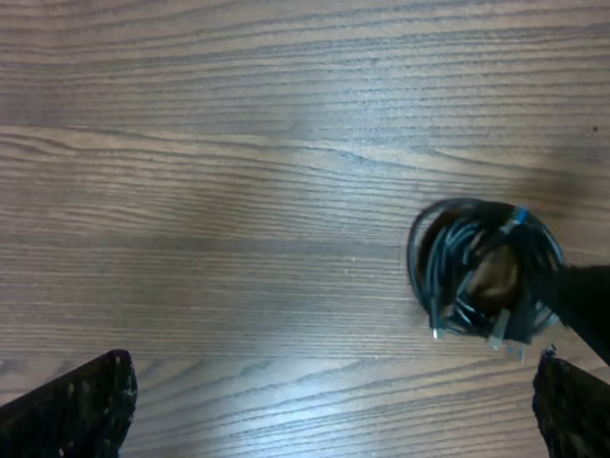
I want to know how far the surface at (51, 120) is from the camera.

0.286 meters

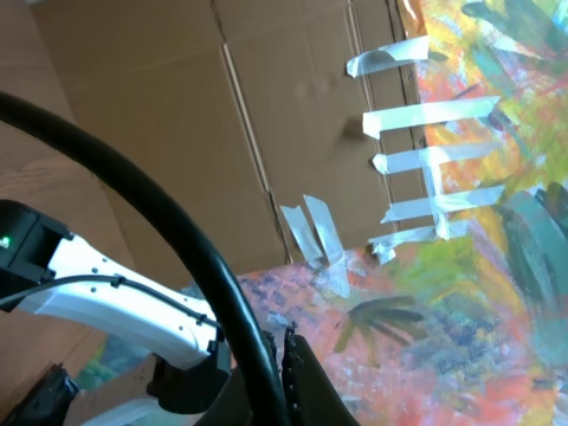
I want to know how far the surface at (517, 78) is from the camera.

0.913 meters

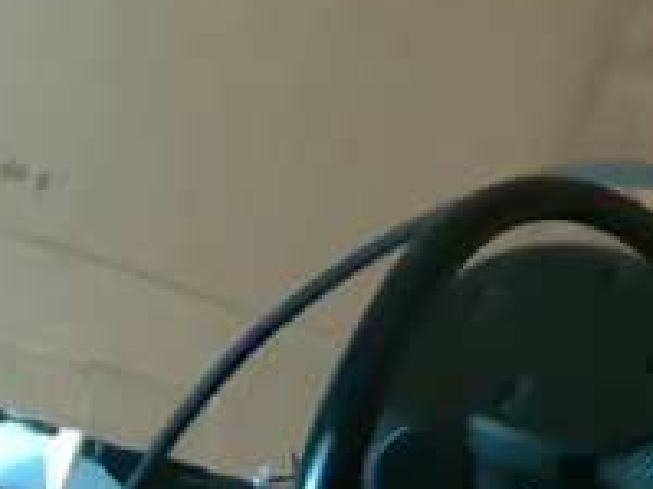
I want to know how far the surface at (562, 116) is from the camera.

0.977 meters

